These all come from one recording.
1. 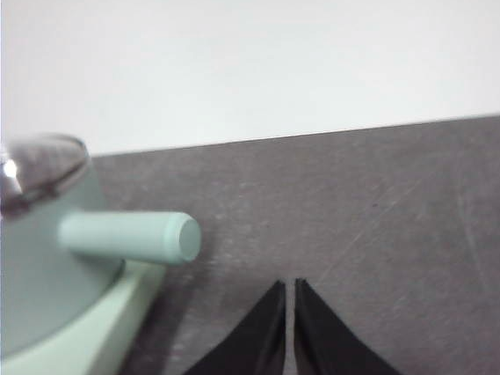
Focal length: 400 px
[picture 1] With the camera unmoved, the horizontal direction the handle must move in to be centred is right.
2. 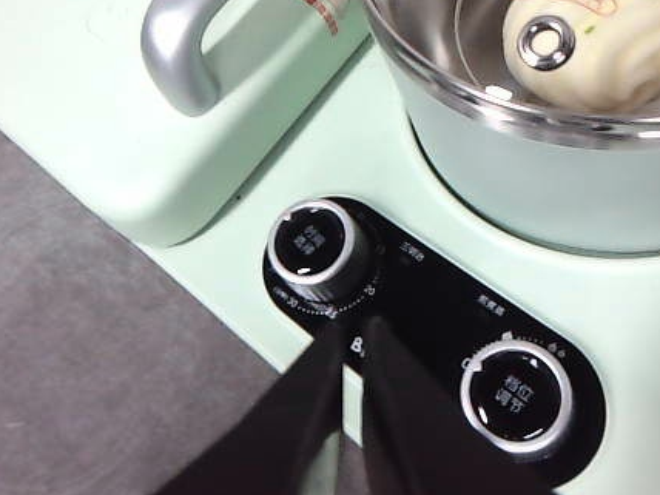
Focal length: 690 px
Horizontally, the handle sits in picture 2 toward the left.
